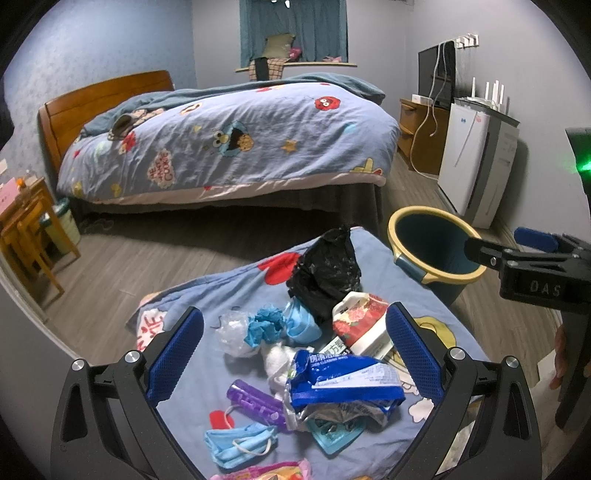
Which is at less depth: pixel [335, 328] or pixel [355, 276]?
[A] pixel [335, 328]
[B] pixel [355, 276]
A
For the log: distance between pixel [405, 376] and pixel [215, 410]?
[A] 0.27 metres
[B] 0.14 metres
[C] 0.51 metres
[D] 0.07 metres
A
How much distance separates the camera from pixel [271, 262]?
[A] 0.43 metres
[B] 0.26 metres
A
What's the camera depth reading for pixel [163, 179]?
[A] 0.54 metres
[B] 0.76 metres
B
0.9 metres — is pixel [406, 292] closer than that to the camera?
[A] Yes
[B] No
A
